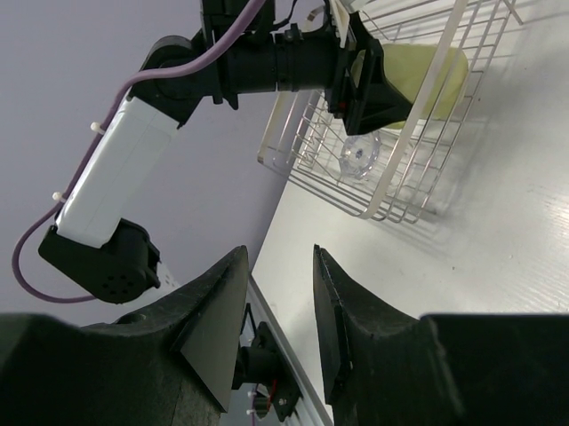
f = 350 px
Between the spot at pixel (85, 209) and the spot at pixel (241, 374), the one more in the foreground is the spot at pixel (85, 209).
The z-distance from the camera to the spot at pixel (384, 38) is 62cm.
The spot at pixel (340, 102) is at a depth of 36cm.
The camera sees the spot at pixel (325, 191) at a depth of 67cm.
